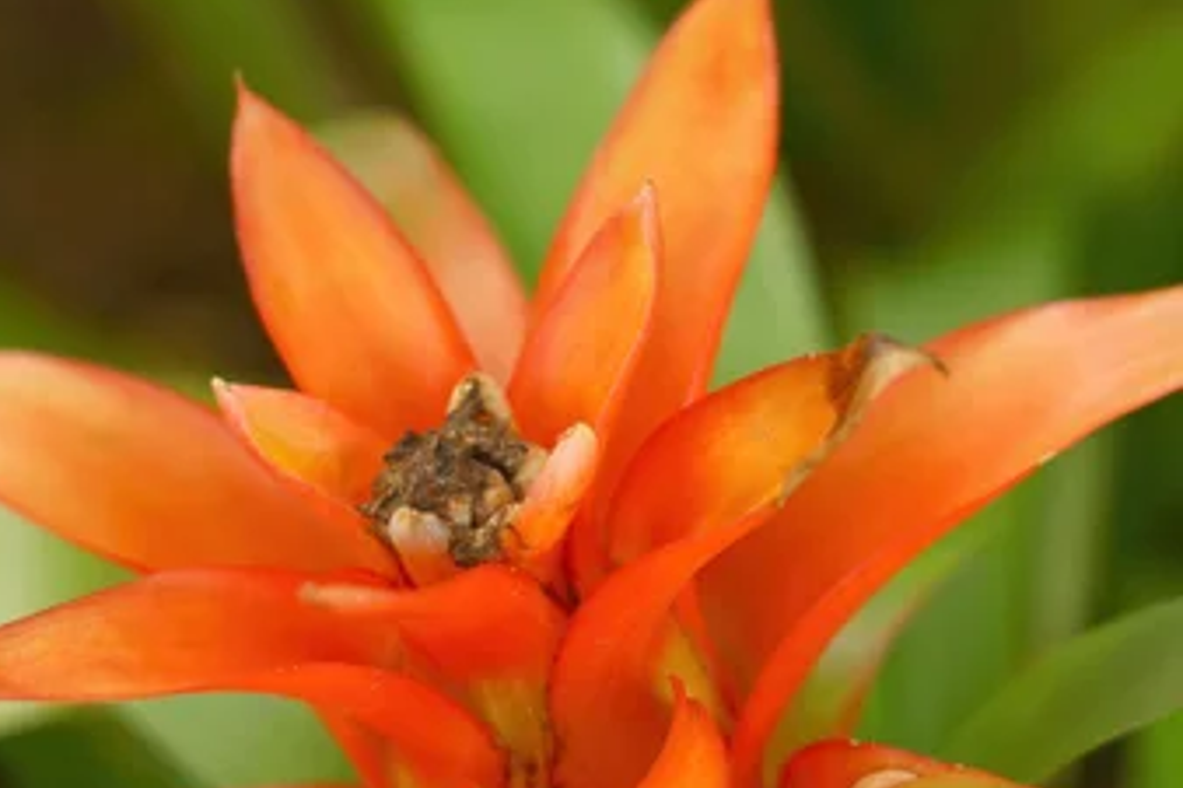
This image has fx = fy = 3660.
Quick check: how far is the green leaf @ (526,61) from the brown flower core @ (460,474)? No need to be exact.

7 inches

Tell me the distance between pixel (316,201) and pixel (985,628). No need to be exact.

5 inches

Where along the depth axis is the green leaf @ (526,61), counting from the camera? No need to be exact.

19 inches

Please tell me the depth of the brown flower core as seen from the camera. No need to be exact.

12 inches

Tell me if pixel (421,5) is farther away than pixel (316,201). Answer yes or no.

yes

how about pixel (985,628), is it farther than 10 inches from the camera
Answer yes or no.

yes

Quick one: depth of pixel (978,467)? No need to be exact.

13 inches

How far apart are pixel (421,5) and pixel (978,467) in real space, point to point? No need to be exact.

7 inches

